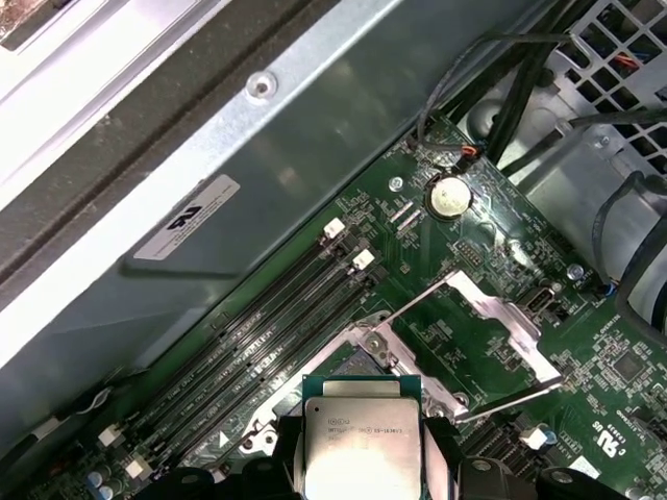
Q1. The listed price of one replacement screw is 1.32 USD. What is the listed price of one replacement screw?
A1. 1.32 USD

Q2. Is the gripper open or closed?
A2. Closed around an object

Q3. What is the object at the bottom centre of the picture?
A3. It is a computer processor with a metal lid.

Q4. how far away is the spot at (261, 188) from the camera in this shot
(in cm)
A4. approximately 12.4 cm

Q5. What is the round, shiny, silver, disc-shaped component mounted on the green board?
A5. A coin cell battery

